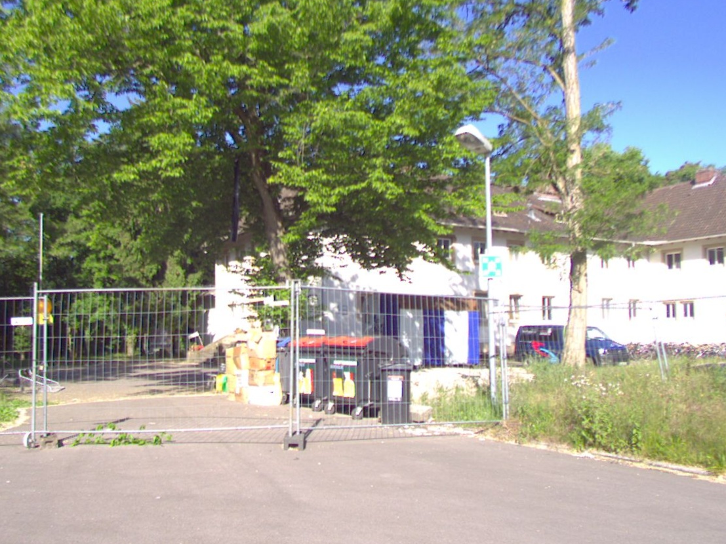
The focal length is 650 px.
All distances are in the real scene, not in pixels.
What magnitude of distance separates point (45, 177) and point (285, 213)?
6.64 metres

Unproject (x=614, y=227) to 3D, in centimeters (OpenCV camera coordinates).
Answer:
(718, -121, 1988)

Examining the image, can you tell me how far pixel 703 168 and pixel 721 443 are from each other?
197ft

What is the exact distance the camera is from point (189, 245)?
1773 centimetres

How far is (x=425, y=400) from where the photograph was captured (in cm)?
1224

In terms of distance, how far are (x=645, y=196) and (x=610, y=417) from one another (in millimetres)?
10763

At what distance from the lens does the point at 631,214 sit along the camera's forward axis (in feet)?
60.3

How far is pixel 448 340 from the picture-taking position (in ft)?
74.6

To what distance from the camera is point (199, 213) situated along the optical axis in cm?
1716

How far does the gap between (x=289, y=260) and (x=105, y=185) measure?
491 cm

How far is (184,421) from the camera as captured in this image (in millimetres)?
10897

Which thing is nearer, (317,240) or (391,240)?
(391,240)

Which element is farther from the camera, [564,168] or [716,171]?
[716,171]

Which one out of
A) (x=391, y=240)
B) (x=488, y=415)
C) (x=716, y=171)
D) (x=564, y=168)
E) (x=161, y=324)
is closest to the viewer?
(x=488, y=415)

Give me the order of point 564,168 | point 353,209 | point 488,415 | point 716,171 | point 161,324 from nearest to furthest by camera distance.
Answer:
point 488,415 → point 353,209 → point 564,168 → point 161,324 → point 716,171

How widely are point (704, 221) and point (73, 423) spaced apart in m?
43.8

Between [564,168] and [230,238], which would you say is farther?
[564,168]

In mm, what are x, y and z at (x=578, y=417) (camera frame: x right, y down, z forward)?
(2940, 1955, 9309)

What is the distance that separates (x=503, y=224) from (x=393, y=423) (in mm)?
30973

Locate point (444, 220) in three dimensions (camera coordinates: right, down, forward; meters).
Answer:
(1.99, -1.22, 16.61)

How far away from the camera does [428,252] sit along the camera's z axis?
16.8m

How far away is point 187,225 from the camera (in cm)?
1703

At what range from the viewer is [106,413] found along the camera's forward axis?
1264 centimetres
